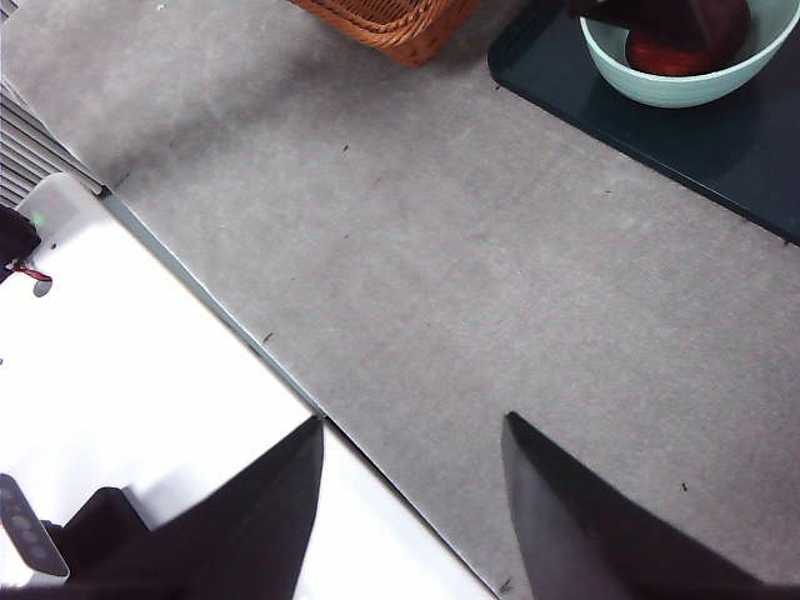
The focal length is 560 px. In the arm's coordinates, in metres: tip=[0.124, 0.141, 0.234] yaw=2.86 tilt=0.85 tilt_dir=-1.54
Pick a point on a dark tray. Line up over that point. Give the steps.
Dark tray: at (729, 149)
Spot straight below the gripper: (535, 506)
Offset right in the image ≈ 0.134 m
Offset up in the image ≈ 0.202 m
Image right, in the arm's axes = (cos(yaw), sin(yaw)) = (cos(2.86), sin(2.86)) = (-0.961, 0.278)
Image up, in the arm's axes = (-sin(yaw), cos(yaw)) = (-0.278, -0.961)
Move = offset right * image right + offset up * image up = 0.134 * (-0.961, 0.278) + 0.202 * (-0.278, -0.961) = (-0.185, -0.157) m
Goal = tip + move = (0.124, 0.141) + (-0.185, -0.157) = (-0.061, -0.016) m
Length of the move = sqrt((-0.185)^2 + (-0.157)^2) = 0.243 m
Already lined up (within 0.02 m)? 0.243 >= 0.02, so no
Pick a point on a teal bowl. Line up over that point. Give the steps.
Teal bowl: at (768, 25)
Spot straight below the gripper: (535, 506)
Offset right in the image ≈ 0.164 m
Offset up in the image ≈ 0.262 m
Image right, in the arm's axes = (cos(yaw), sin(yaw)) = (cos(2.86), sin(2.86)) = (-0.961, 0.278)
Image up, in the arm's axes = (-sin(yaw), cos(yaw)) = (-0.278, -0.961)
Move = offset right * image right + offset up * image up = 0.164 * (-0.961, 0.278) + 0.262 * (-0.278, -0.961) = (-0.230, -0.206) m
Goal = tip + move = (0.124, 0.141) + (-0.230, -0.206) = (-0.106, -0.065) m
Length of the move = sqrt((-0.230)^2 + (-0.206)^2) = 0.309 m
Already lined up (within 0.02 m)? 0.309 >= 0.02, so no
